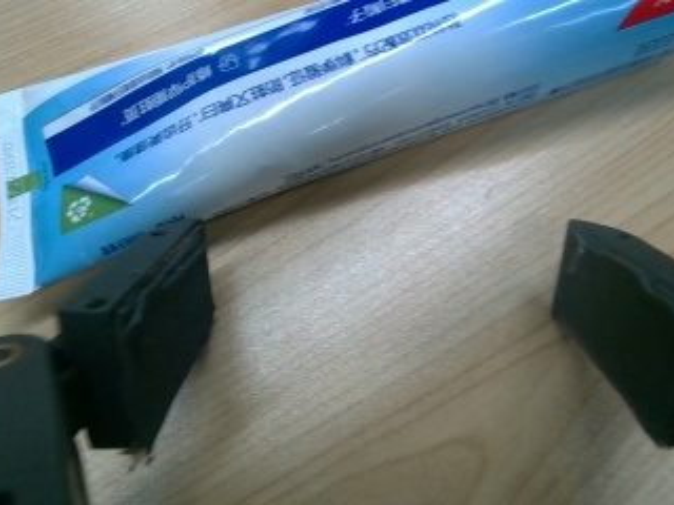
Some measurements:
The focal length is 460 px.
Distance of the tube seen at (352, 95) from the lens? About 9.8 cm
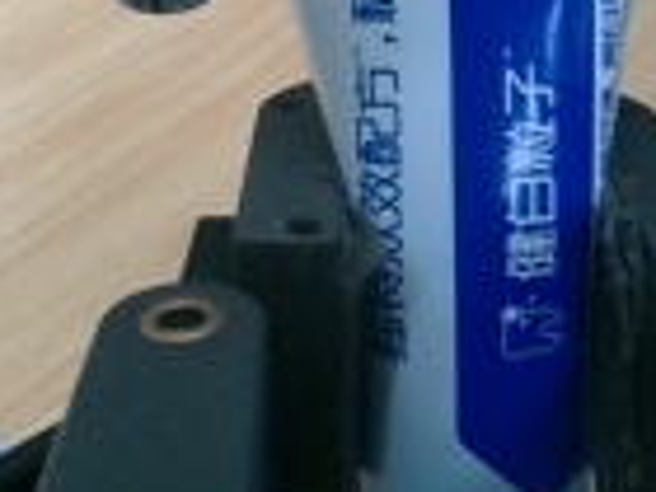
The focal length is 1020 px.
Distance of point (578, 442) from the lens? About 9.1 cm
